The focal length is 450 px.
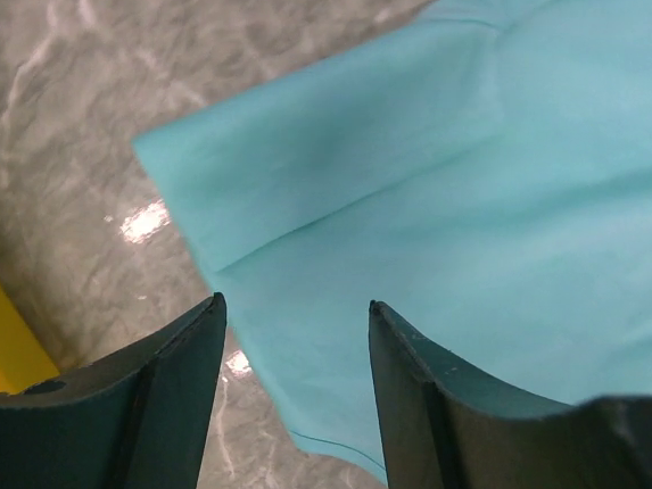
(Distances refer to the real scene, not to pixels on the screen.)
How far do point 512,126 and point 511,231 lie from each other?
5.6 cm

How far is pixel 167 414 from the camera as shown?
0.303ft

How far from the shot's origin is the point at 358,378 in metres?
0.258

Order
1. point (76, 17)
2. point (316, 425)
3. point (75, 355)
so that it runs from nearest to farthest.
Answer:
point (76, 17) → point (75, 355) → point (316, 425)

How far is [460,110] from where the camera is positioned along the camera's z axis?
22.4 cm

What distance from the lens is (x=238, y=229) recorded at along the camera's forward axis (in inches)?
9.06

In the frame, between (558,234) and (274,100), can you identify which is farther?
(558,234)

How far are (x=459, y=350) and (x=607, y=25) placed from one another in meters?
0.186

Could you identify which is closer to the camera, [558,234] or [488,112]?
[488,112]

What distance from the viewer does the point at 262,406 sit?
256 millimetres

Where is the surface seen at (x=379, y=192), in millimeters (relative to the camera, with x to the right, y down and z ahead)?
(28, -27, 235)

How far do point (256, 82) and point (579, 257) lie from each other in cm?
20.1

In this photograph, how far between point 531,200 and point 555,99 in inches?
2.07

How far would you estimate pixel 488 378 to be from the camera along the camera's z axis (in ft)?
0.278

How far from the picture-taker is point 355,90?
8.44 inches

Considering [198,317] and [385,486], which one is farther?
[385,486]

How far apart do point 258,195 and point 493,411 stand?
182 mm

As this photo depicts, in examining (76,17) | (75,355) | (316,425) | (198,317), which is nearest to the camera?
(198,317)

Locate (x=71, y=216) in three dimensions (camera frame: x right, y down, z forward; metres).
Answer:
(-0.129, -0.014, 0.221)

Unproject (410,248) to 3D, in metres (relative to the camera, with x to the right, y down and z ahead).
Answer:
(0.045, 0.002, 0.243)

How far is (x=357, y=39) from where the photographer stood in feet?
0.712

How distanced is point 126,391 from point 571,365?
0.896ft

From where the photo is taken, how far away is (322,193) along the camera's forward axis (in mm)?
231
